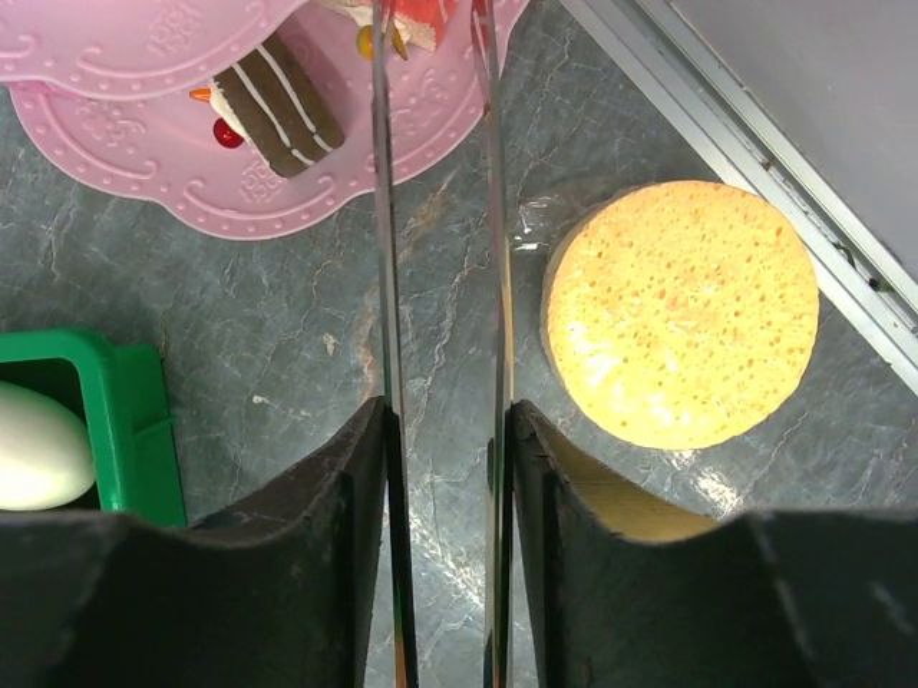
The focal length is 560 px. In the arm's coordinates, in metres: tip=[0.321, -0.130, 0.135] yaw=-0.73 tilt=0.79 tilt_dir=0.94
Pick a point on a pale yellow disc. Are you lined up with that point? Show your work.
Pale yellow disc: at (680, 300)
Spot straight below the gripper: (476, 357)
Offset right in the image ~ 0.083 m
Offset up in the image ~ 0.027 m
Image right, in the arm's axes = (cos(yaw), sin(yaw)) = (cos(-0.73), sin(-0.73)) = (0.745, -0.667)
Image up, in the arm's axes = (-sin(yaw), cos(yaw)) = (0.667, 0.745)
Move = offset right * image right + offset up * image up = 0.083 * (0.745, -0.667) + 0.027 * (0.667, 0.745) = (0.080, -0.035) m
Goal = tip + move = (0.321, -0.130) + (0.080, -0.035) = (0.401, -0.165) m
Length of the move = sqrt(0.080**2 + (-0.035)**2) = 0.087 m
Lined up (within 0.02 m)? 0.087 >= 0.02, so no
